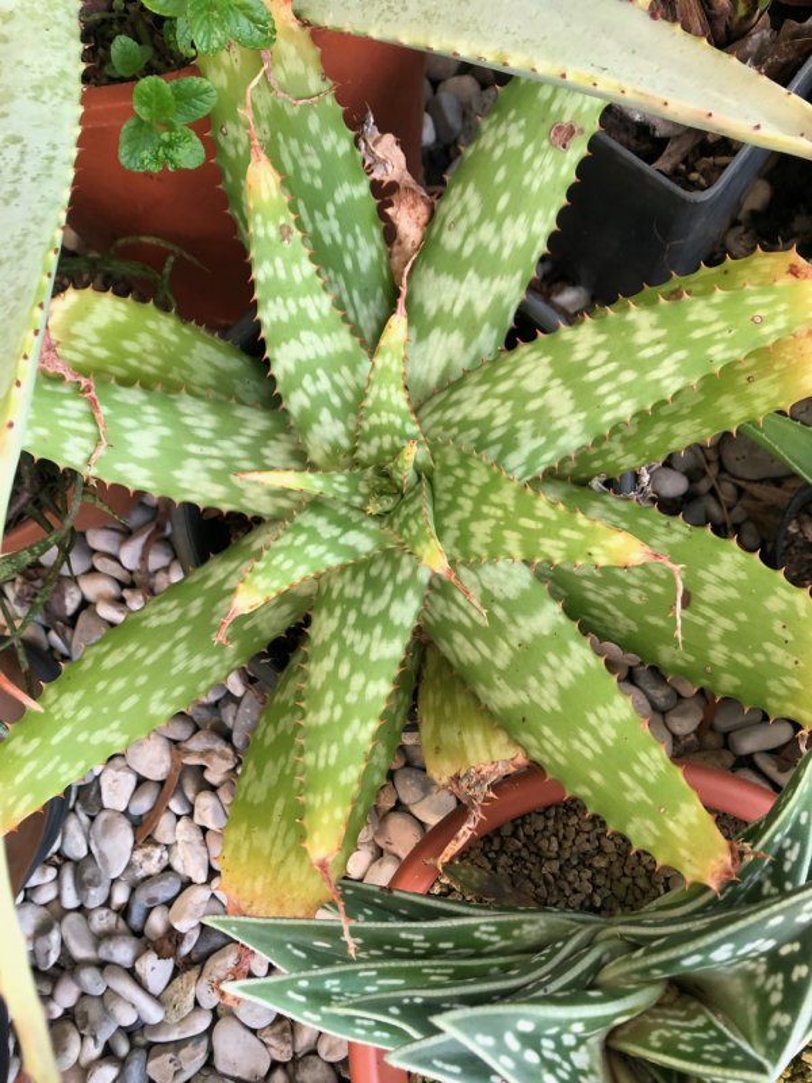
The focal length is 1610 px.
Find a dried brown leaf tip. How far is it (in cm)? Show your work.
Pixel: (397, 194)
Opposite edges: (371, 114), (401, 283)
Size in the image = √((401 - 371)² + (283 - 114)²) = 172 px
Real size ≈ 5.5 cm
Distance from the camera = focal length · real size / size in the image = 1610 · 5.5 / 172 = 51.5 cm
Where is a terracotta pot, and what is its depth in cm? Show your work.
Pixel: (200, 188)
Opposite edges: (89, 245), (422, 69)
Size in the image = √((422 - 89)² + (245 - 69)²) = 377 px
Real size ≈ 13.7 cm
Distance from the camera = focal length · real size / size in the image = 1610 · 13.7 / 377 = 58.5 cm
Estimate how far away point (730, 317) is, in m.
0.459
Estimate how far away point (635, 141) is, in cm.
61.3
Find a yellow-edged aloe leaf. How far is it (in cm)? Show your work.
Pixel: (302, 324)
Opposite edges: (253, 145), (340, 465)
Size in the image = √((340 - 253)² + (465 - 145)²) = 332 px
Real size ≈ 9.7 cm
Distance from the camera = focal length · real size / size in the image = 1610 · 9.7 / 332 = 47.0 cm
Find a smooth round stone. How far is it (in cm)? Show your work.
Pixel: (761, 737)
Opposite edges: (728, 746), (793, 728)
Size in the image = √((793 - 728)² + (746 - 728)²) = 67 px
Real size ≈ 2.6 cm
Distance from the camera = focal length · real size / size in the image = 1610 · 2.6 / 67 = 62.5 cm
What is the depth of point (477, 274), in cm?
50.1
